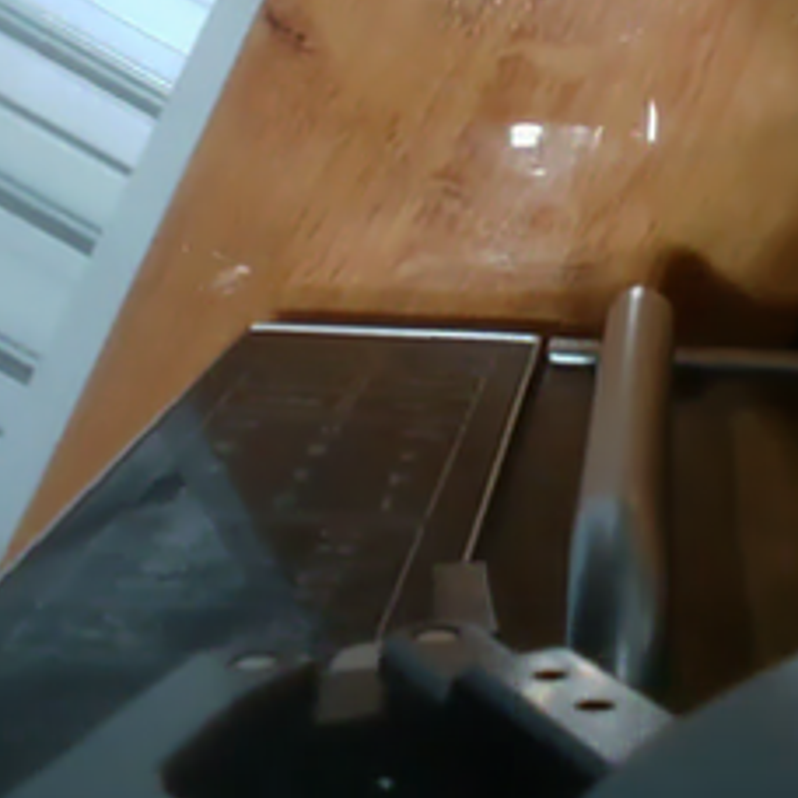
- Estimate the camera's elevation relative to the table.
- 410 mm.
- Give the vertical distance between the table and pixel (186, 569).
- 192 mm.
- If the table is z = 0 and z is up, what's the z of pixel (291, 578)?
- 192 mm.
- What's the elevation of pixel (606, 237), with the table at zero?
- 0 mm.
